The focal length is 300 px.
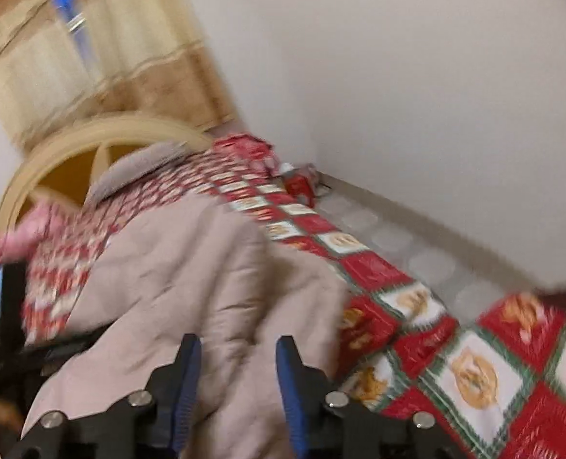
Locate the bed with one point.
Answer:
[509, 397]

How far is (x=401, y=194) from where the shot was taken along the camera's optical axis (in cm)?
145.5

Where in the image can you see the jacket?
[204, 287]

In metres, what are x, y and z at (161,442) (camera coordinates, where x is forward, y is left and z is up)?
(0.052, 0.027, -0.050)

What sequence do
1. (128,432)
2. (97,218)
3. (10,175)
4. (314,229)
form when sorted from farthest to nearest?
1. (10,175)
2. (97,218)
3. (314,229)
4. (128,432)

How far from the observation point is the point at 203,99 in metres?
1.75

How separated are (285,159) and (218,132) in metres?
0.53

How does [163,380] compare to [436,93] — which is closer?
[163,380]

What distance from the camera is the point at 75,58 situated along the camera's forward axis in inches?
51.87

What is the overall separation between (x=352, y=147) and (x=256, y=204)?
1205 millimetres

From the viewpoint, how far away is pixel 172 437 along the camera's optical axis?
0.180ft

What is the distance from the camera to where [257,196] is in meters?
0.71

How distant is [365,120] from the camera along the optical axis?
4.694 feet

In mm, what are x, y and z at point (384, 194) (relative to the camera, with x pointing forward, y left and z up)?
(1608, -578, 206)

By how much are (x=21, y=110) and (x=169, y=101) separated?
1.07 meters

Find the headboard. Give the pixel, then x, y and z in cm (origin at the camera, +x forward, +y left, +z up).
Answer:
(48, 165), at (145.8, 148.9, 48.2)

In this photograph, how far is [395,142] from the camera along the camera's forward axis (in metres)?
1.31

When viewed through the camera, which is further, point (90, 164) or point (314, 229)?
point (90, 164)

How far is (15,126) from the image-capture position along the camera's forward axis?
1.29 metres

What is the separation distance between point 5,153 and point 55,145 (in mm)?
453
